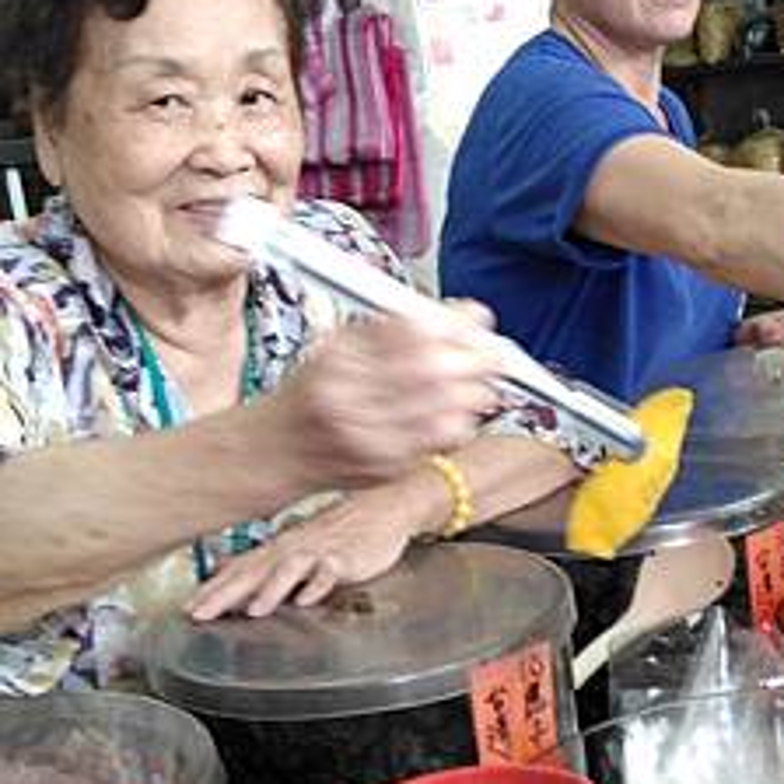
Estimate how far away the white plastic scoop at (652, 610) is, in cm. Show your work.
Edge pixels: (571, 663), (734, 563)
Actual size ≈ 13.9 cm
Apparent size = sqrt((734 - 571)^2 + (663 - 563)^2) = 191 px
Focal length ≈ 1420 px
Depth = focal length * actual size / apparent size = 1420 * 13.9 / 191 = 103.3 cm
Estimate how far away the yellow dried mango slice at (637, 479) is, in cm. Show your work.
Edge pixels: (691, 391), (575, 554)
Actual size ≈ 13.1 cm
Apparent size = sqrt((691 - 575)^2 + (554 - 391)^2) = 200 px
Depth = focal length * actual size / apparent size = 1420 * 13.1 / 200 = 93.0 cm
